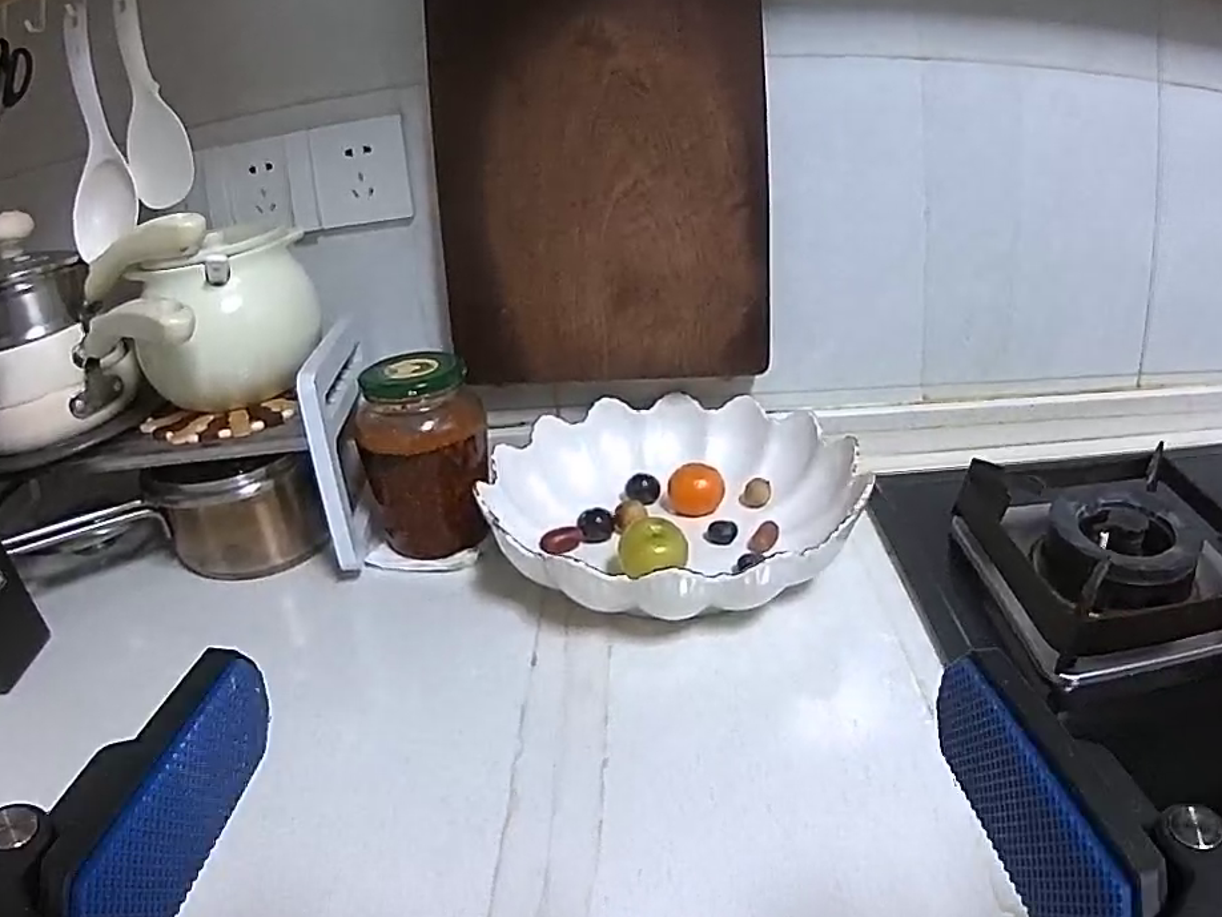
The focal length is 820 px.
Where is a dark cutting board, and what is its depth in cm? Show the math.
Pixel: (593, 84)
Edges: (434, 155), (764, 139)
Apparent size = sqrt((764 - 434)**2 + (155 - 139)**2) = 330 px
Real size ~ 26.2 cm
Depth = focal length * real size / apparent size = 820 * 26.2 / 330 = 65.1 cm
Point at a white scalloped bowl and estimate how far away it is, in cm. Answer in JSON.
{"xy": [570, 469], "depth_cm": 66.7}
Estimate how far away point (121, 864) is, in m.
0.069
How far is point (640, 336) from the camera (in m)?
0.672
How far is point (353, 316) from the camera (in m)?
0.700
